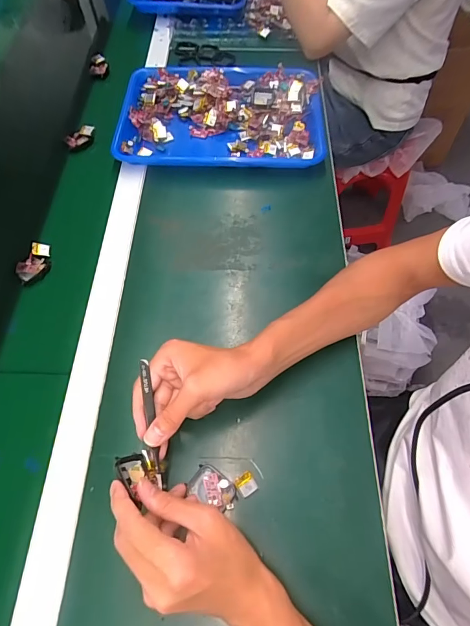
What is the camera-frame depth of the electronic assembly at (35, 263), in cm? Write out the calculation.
Opposite edges: (49, 244), (22, 284)
Actual span across the line of sight ≈ 6.5 cm
Span in pixels = √((49 - 22)² + (284 - 244)²) = 48 px
Focal length ≈ 390 px
Depth = focal length × actual span / span in pixels = 390 × 6.5 / 48 = 52.8 cm
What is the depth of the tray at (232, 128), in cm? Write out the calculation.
Opposite edges: (119, 118), (323, 118)
Actual span across the line of sight ≈ 34.6 cm
Span in pixels = 323 - 119 = 204 px
Depth = focal length × actual span / span in pixels = 390 × 34.6 / 204 = 66.1 cm
